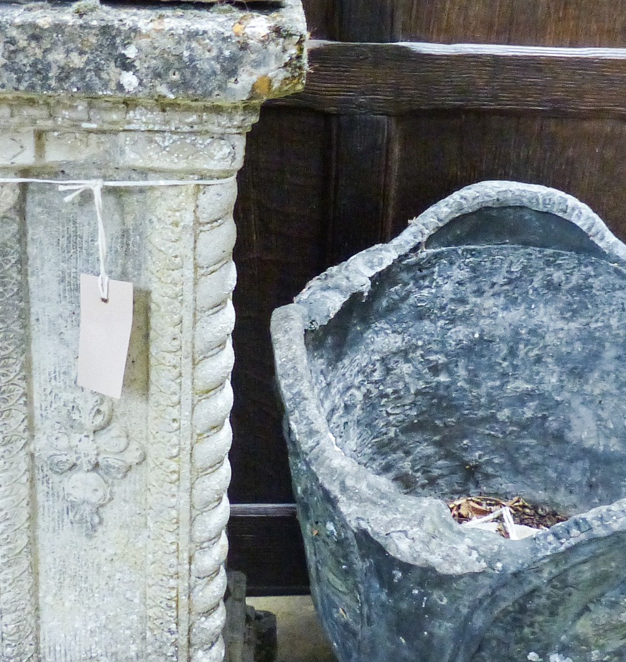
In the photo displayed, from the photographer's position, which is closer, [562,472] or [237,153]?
[237,153]

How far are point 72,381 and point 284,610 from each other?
0.76 m

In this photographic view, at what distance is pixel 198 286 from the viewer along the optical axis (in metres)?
1.37

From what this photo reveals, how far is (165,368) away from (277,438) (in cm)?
65

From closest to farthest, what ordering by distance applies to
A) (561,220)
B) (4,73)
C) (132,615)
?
(4,73) < (132,615) < (561,220)

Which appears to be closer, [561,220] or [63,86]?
[63,86]

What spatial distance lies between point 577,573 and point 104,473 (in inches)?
20.1

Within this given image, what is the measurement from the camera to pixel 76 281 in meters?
1.38

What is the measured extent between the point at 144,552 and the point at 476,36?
86 centimetres

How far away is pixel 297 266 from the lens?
197 cm

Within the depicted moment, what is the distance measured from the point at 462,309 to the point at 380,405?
18cm

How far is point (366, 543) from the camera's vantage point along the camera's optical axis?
1.38 meters

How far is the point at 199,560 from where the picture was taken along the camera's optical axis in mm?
1488

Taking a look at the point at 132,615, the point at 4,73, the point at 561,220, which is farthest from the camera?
the point at 561,220

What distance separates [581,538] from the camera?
1277mm

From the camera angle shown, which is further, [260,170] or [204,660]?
[260,170]

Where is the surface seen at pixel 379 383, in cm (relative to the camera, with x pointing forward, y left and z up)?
(187, -9, -7)

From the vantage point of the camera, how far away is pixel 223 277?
1.38 m

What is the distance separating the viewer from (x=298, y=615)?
2.03 meters

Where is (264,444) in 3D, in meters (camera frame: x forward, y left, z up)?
(2.03, 0.07, -0.17)

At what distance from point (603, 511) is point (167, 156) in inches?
21.3

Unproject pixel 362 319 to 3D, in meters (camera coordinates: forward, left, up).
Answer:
(1.80, -0.07, 0.02)

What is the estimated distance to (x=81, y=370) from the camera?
1.38m
